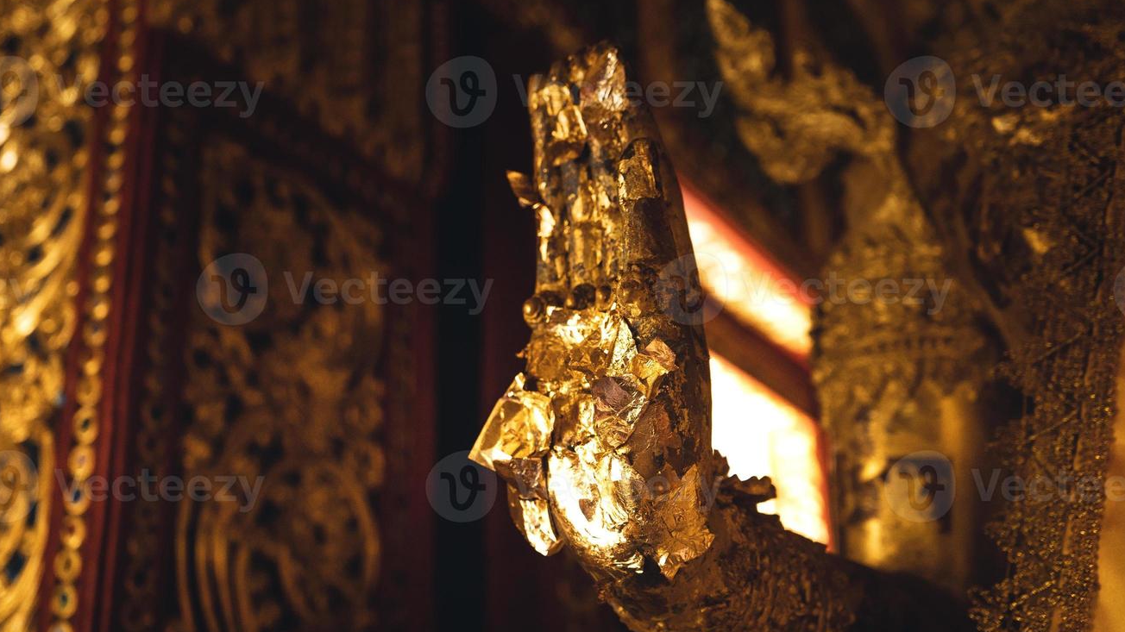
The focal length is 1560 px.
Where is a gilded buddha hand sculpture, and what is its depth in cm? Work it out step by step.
Location: (606, 342)
Opposite edges: (591, 53), (618, 566)
Size in the image = sqrt((618 - 591)^2 + (566 - 53)^2) = 514 px
Real size ≈ 19.0 cm
Distance from the camera = focal length * real size / size in the image = 1560 * 19.0 / 514 = 57.7 cm
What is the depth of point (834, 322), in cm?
85.8
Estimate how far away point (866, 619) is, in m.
0.669
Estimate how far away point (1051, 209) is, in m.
0.698
